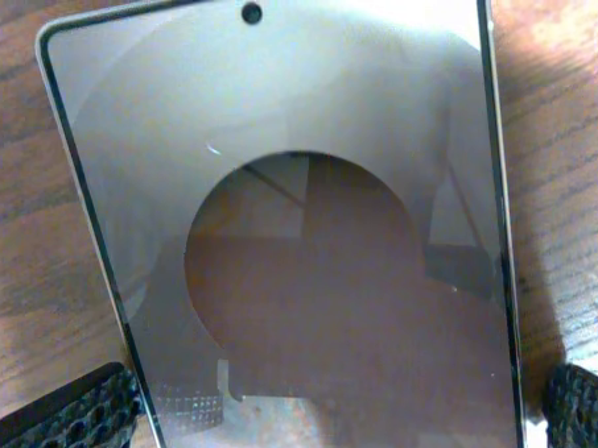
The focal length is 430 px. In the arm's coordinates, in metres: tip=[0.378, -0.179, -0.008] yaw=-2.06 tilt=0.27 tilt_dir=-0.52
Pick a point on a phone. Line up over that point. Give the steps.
Phone: pixel (301, 225)
Where the gripper would land: (339, 389)
Offset right in the picture ≈ -0.008 m
Offset up in the picture ≈ 0.038 m
Picture right, in the arm's axes = (cos(yaw), sin(yaw)) = (cos(-2.06), sin(-2.06)) = (-0.470, -0.883)
Picture up, in the arm's axes = (-sin(yaw), cos(yaw)) = (0.883, -0.470)
Move = offset right × picture right + offset up × picture up = -0.008 × (-0.470, -0.883) + 0.038 × (0.883, -0.470) = (0.037, -0.011) m
Goal = tip + move = (0.378, -0.179) + (0.037, -0.011) = (0.415, -0.190) m
Distance to move = √(0.037² + (-0.011)²) = 0.039 m
Already lined up (within 0.02 m)? 0.039 ≥ 0.02, so no
